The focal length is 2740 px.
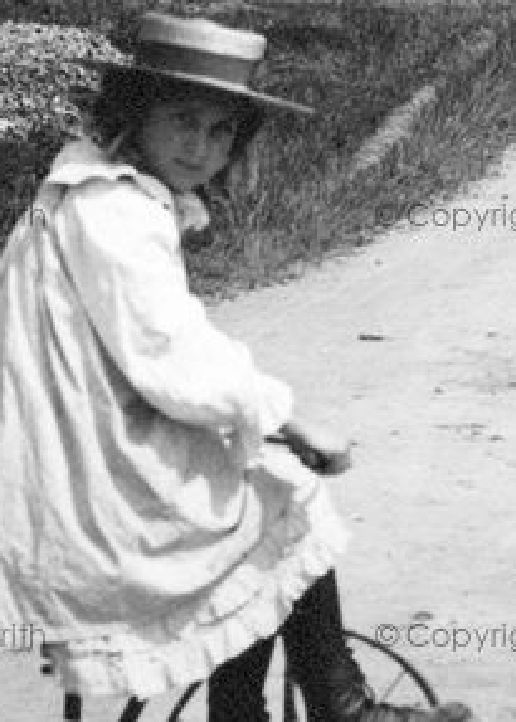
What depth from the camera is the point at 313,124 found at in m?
18.1

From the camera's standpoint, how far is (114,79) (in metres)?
5.02

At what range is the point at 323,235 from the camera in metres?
15.1

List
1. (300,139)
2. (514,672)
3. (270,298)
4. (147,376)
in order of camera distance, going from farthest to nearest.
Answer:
(300,139)
(270,298)
(514,672)
(147,376)

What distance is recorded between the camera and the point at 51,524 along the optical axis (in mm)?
4899

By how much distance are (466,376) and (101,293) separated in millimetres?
6968

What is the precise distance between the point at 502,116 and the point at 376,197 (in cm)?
283

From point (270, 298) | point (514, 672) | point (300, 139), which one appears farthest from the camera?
point (300, 139)

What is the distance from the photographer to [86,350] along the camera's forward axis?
193 inches

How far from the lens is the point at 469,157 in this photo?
1751cm

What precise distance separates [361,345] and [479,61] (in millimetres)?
8160

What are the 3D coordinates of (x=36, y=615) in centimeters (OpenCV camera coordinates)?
(-40, 45, 494)

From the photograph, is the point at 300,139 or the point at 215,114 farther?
the point at 300,139

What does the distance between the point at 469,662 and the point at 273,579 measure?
264 cm

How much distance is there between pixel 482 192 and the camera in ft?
55.2

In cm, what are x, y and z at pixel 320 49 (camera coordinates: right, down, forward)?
(49, -244, 2140)

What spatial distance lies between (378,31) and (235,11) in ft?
12.5

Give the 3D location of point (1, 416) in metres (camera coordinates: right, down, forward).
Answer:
(-0.46, 0.10, 4.92)

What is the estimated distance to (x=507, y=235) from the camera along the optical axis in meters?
15.5

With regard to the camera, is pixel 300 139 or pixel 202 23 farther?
pixel 300 139

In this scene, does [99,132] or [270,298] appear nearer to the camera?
[99,132]

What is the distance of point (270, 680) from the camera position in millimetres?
7412

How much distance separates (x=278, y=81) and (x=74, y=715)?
14617mm
